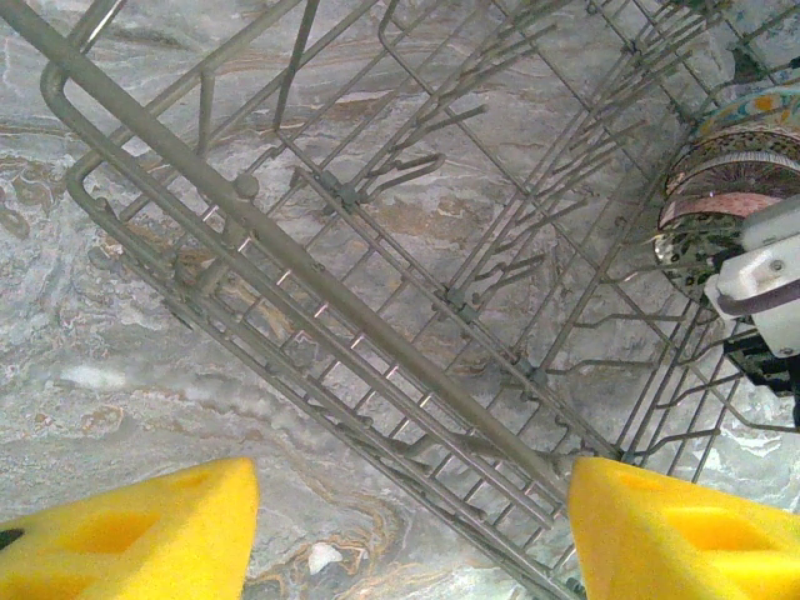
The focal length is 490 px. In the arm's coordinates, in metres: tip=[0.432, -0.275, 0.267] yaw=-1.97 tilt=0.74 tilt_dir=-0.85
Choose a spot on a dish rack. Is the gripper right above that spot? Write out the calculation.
Dish rack: at (376, 336)
Spot straight below the gripper: (273, 429)
Error right in the image ≈ -0.008 m (measured parallel to the ground, though from here the point appears right of the landing spot)
Error up in the image ≈ 0.028 m
Image right, in the arm's axes = (cos(yaw), sin(yaw)) = (cos(-1.97), sin(-1.97)) = (-0.389, -0.921)
Image up, in the arm's axes = (-sin(yaw), cos(yaw)) = (0.921, -0.389)
Move = error right · image right + error up · image up = -0.008 · (-0.389, -0.921) + 0.028 · (0.921, -0.389) = (0.029, -0.004) m
New position = tip + move = (0.432, -0.275) + (0.029, -0.004) = (0.461, -0.279) m
Distance to move = √(0.029² + (-0.004)²) = 0.029 m
Lined up (within 0.02 m)? 0.029 ≥ 0.02, so no
